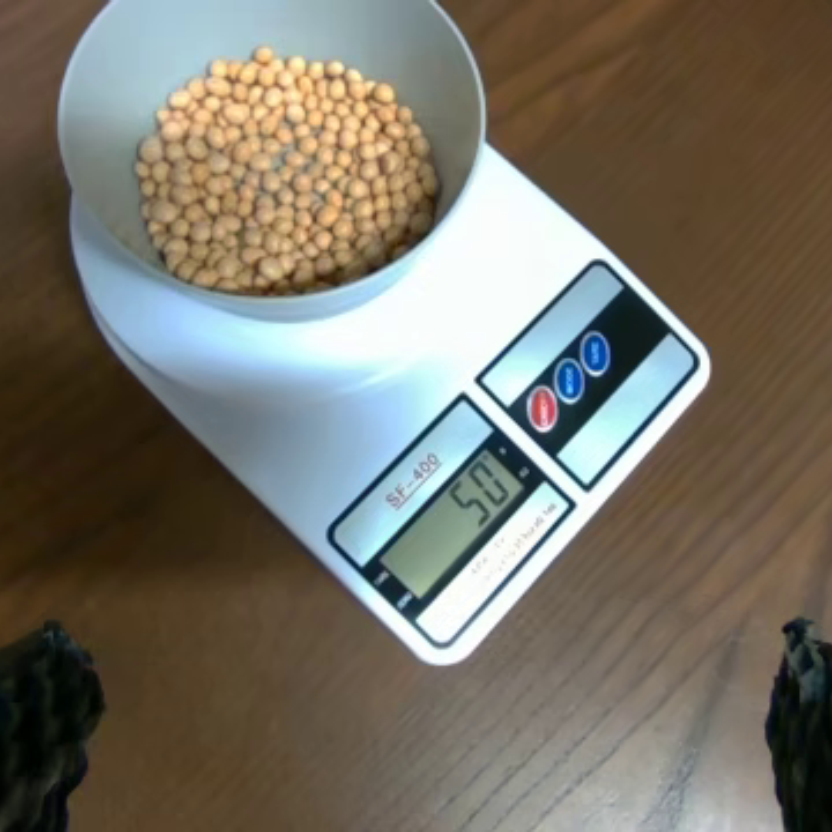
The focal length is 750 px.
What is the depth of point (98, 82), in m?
0.22
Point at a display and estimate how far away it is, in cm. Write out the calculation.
Pixel: (477, 498)
Edge pixels: (398, 577), (506, 470)
Size in pixels = sqrt((506 - 398)**2 + (577 - 470)**2) = 152 px
Physical size ~ 5.1 cm
Distance from the camera = focal length * physical size / size in pixels = 750 * 5.1 / 152 = 25.2 cm
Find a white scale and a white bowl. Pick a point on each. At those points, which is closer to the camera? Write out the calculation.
White scale: pixel (437, 419), depth ~ 25.7 cm
White bowl: pixel (149, 45), depth ~ 22.8 cm
Compare the depths: 22.8 < 25.7
Closer to the camera: white bowl
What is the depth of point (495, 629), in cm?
26.1
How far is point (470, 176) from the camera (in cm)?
20.7
